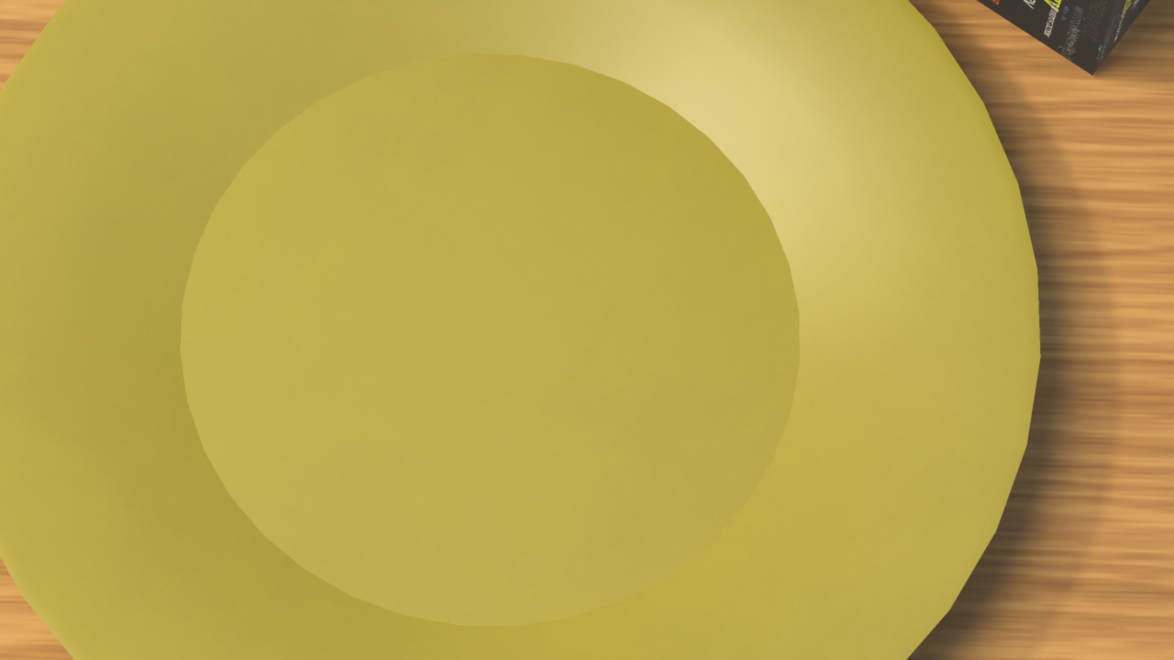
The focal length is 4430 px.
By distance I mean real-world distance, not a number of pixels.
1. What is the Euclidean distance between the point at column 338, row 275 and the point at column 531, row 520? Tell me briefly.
Roughly 0.064m.
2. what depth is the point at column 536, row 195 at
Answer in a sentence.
That's 0.887m.
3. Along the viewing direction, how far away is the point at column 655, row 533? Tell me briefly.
About 0.861m from the camera.
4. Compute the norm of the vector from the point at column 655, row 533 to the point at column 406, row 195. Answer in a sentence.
That's roughly 0.087m.
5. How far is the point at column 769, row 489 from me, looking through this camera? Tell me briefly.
Maybe 0.864m.
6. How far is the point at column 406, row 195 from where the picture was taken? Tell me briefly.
0.887m.
